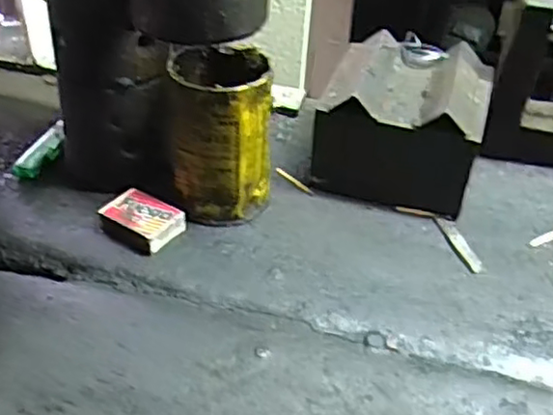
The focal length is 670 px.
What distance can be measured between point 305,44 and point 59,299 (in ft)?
1.487

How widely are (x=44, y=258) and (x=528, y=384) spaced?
329 mm

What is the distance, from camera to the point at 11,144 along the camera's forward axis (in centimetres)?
58.6

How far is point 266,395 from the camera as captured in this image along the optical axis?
0.382 metres

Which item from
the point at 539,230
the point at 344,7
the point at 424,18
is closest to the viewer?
the point at 539,230

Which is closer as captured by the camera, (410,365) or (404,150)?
(410,365)

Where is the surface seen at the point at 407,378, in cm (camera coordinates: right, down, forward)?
(7.7, 10.0, 39.5)

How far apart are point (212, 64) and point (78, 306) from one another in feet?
0.653

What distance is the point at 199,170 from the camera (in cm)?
47.4

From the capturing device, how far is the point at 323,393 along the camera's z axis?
15.15 inches

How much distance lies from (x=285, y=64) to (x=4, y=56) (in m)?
0.311

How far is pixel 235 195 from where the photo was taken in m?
0.481

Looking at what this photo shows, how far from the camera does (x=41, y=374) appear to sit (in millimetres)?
395

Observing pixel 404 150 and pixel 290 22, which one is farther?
pixel 290 22

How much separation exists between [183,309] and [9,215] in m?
0.167

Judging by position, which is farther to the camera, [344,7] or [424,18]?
[424,18]

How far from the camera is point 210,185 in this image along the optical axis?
480 mm

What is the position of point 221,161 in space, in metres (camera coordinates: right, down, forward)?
(-0.038, -0.032, 0.465)

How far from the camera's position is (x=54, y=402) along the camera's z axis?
0.381 meters

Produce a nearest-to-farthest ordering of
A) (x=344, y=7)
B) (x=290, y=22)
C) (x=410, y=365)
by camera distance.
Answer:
(x=410, y=365), (x=290, y=22), (x=344, y=7)

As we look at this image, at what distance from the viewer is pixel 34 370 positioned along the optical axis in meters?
0.396

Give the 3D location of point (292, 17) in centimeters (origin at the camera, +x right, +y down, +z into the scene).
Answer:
(1.8, -21.3, 75.3)

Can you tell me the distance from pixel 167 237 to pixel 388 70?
22.1 cm
